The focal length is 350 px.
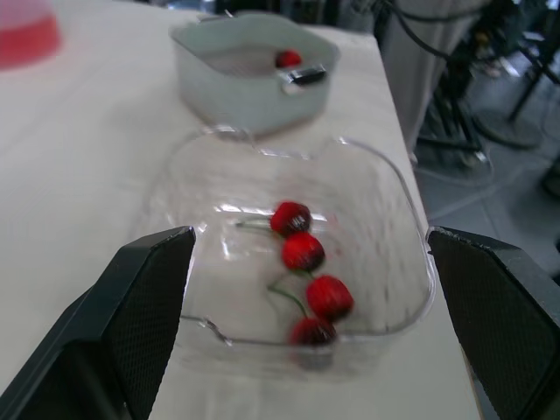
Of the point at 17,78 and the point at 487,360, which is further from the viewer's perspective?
the point at 17,78

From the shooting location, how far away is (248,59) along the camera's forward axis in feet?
1.430

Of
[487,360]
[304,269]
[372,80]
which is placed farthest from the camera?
[372,80]

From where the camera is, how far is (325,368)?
20.8 centimetres

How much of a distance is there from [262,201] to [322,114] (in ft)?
0.586

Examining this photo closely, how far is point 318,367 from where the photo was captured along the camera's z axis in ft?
0.680

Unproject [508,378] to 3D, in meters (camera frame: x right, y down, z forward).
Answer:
(0.045, 0.033, 0.067)

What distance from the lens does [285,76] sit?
32.6 centimetres

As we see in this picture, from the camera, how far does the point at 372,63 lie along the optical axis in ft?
1.829

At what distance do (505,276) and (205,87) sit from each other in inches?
12.95

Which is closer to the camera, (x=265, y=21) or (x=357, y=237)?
(x=357, y=237)

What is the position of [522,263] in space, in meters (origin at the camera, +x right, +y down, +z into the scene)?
(0.050, 0.011, 0.070)

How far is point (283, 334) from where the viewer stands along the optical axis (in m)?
0.222

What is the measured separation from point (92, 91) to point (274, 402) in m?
0.399

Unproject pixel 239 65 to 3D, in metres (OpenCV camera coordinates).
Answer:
(-0.051, -0.180, 0.424)

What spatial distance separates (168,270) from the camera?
0.081m

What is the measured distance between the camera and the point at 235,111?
1.106 feet

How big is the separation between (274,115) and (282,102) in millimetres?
15

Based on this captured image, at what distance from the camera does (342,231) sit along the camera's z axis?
0.955ft

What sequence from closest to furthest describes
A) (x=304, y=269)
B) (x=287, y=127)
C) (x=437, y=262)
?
(x=437, y=262)
(x=304, y=269)
(x=287, y=127)

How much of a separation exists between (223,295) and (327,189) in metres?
0.144

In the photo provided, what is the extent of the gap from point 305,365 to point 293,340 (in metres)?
0.016

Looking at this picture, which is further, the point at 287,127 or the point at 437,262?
the point at 287,127
